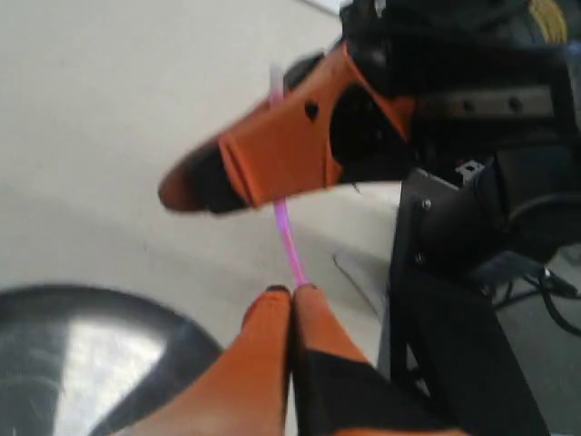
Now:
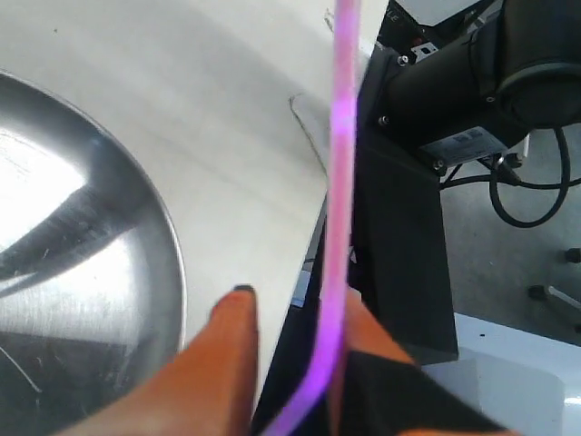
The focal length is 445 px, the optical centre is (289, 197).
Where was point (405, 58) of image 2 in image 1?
[428, 202]
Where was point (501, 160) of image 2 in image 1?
[548, 274]
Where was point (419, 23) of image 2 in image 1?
hidden
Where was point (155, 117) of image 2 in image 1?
[223, 296]
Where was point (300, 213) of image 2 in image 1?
hidden
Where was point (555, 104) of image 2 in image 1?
[563, 226]
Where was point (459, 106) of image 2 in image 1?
[483, 238]
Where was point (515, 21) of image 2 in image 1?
[506, 163]
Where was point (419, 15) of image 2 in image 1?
hidden
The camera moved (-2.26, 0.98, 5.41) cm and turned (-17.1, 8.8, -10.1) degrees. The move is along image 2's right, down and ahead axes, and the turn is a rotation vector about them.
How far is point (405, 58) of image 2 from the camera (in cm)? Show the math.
Match in image 1: (428, 202)
Lens distortion: small
Without the rotation = (428, 202) rotated by (17.1, -8.8, 10.1) degrees = (368, 87)
Disparity in x = 368 - 405 = -37 px
Pixels from centre = 368 - 289 = 79 px
Depth = (focal length × move right - pixels from centre × move ahead) / disparity = (445 × (-2.26) - 79 × 5.41) / (-37) = (-1005.7 - 427.39) / (-37) = -1433.09 / (-37) = 38.7 cm
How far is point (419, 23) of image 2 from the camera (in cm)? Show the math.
Match in image 1: hidden, so can't triangulate
Depth ≈ 145.3 cm
